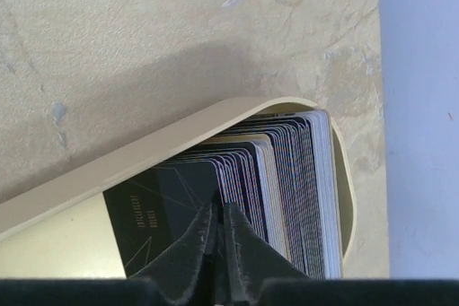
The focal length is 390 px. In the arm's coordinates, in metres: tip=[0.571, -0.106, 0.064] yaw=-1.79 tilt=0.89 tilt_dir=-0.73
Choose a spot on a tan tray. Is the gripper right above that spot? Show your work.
Tan tray: at (43, 237)
Going straight down, the gripper lands at: (170, 188)
Gap right in the picture ≈ -0.058 m
Gap up in the picture ≈ -0.014 m
Picture right, in the arm's axes = (cos(yaw), sin(yaw)) = (cos(-1.79), sin(-1.79)) = (-0.217, -0.976)
Picture up, in the arm's axes = (-sin(yaw), cos(yaw)) = (0.976, -0.217)
Move = gap right × picture right + gap up × picture up = -0.058 × (-0.217, -0.976) + (-0.014) × (0.976, -0.217) = (-0.001, 0.060) m
Goal = tip + move = (0.571, -0.106) + (-0.001, 0.060) = (0.570, -0.046) m
Distance to move = √((-0.001)² + 0.060²) = 0.060 m
Lined up (within 0.02 m)? 0.060 ≥ 0.02, so no
